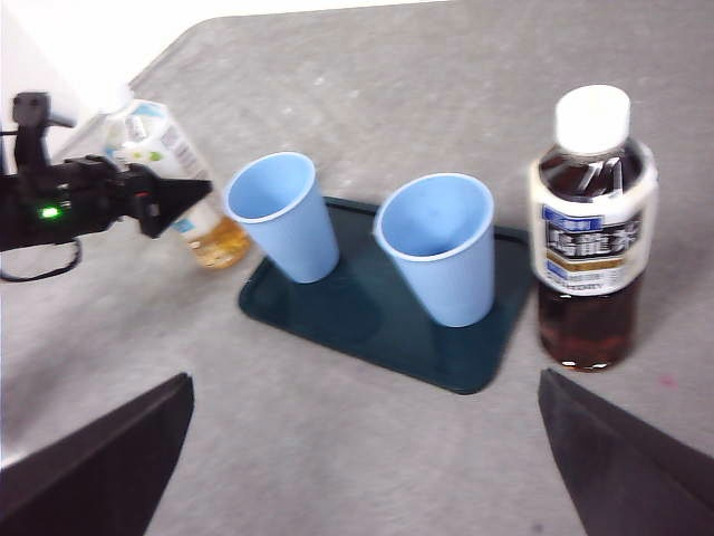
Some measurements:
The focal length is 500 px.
What's the forward offset of the bottle at (x=594, y=184) from the fingertips along the tool axis? Reply in plain English.
That'd be 5 inches.
Estimate the straight-line distance from the gripper tips to the cup at (x=435, y=223). Reply in plain English.
Looks like 12 inches.
Would the gripper still be short of the tray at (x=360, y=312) after advancing 9 inches in the direction it points? (Y/N)
Y
Does the bottle at (x=594, y=184) lie left or right of the jaws? Reply in plain English.
Should be right.
